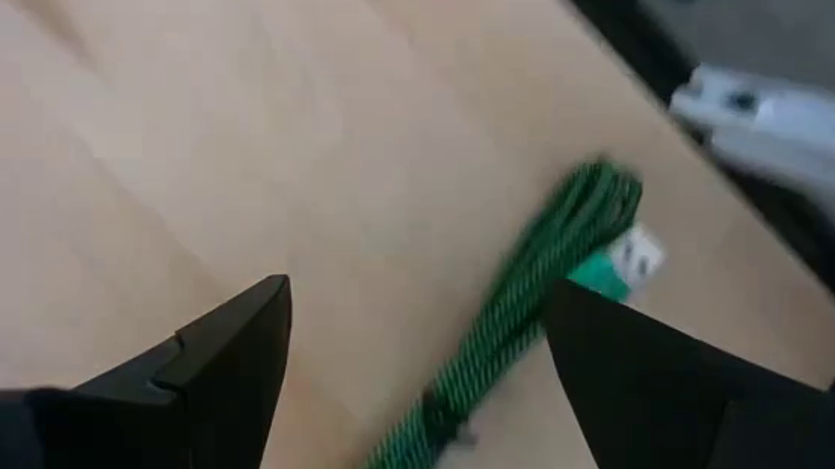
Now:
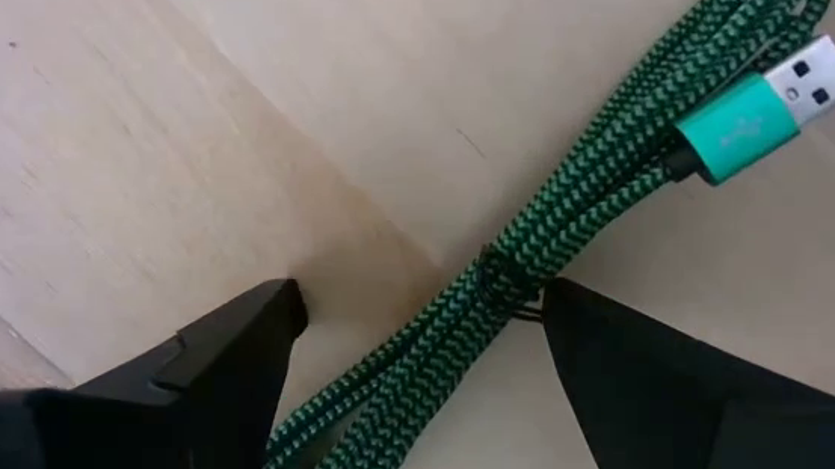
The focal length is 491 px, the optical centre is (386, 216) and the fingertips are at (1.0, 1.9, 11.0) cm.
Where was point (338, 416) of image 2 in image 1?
out of view
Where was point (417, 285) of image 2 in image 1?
[345, 448]
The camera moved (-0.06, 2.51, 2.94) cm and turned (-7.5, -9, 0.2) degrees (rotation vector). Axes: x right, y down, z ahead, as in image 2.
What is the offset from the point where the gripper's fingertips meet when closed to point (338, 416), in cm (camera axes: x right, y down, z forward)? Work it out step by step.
Same point in image 1: out of view, so can't triangulate
Depth ≈ 10.4 cm
Right of the camera = (x - centre x) × depth / focal length = (338 - 386) × 10.4 / 491 = -1.0 cm
Down from the camera = (y - centre y) × depth / focal length = (416 - 216) × 10.4 / 491 = 4.2 cm
From the fingertips = (right, down, depth) - fingertips = (-1.0, 4.2, 10.4) - (1.0, 1.9, 11.0) = (-2.0, 2.3, -0.6) cm
Between the fingers? no
